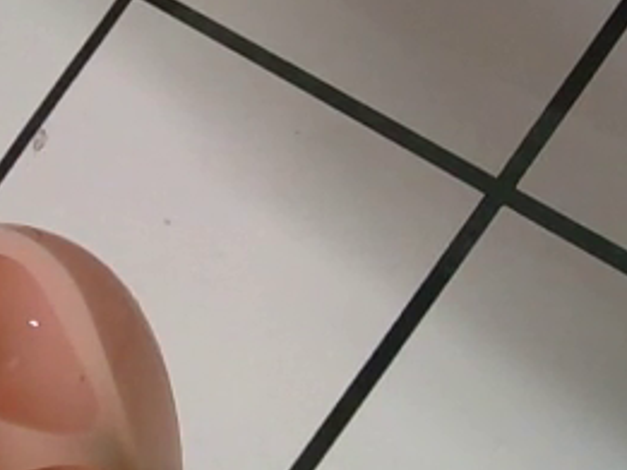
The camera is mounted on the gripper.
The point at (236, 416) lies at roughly 0.19 m from the camera.
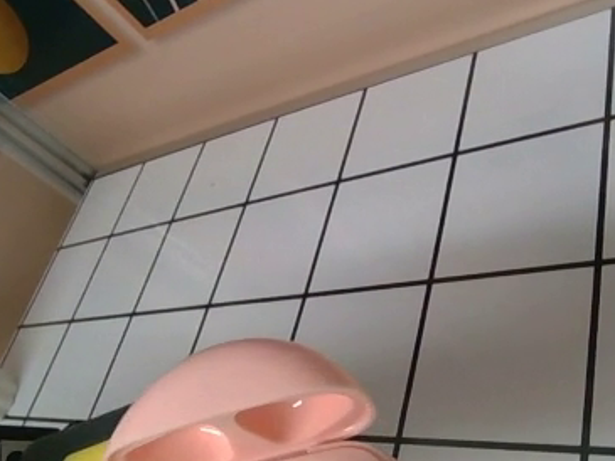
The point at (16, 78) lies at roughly 0.76 m from the camera.
